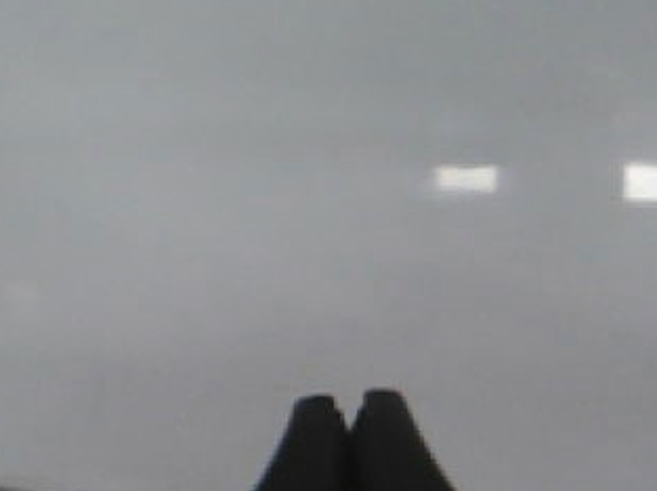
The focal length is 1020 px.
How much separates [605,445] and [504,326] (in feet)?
0.088

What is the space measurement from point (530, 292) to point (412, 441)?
85 millimetres

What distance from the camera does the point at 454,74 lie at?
0.586 ft

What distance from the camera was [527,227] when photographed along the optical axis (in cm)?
17.9

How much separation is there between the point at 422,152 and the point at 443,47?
19 millimetres

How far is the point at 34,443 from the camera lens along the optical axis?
206 millimetres

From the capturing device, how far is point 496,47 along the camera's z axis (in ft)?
0.579

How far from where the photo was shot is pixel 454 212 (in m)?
0.182

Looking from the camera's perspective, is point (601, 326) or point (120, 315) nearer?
point (601, 326)

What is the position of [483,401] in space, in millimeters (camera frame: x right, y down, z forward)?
(28, 28, 184)

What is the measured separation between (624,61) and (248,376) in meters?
0.088

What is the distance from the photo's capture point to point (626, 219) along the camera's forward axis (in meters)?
0.175

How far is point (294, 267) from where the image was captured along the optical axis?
189 millimetres

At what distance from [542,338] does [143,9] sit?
9.4cm

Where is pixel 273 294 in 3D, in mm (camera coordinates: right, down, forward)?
(-10, 9, 191)

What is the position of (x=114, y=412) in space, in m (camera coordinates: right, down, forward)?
(-0.041, 0.032, 0.201)

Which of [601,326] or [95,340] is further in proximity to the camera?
[95,340]

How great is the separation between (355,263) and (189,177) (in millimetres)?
35

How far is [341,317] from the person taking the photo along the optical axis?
0.618 ft

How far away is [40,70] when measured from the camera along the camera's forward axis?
0.642ft
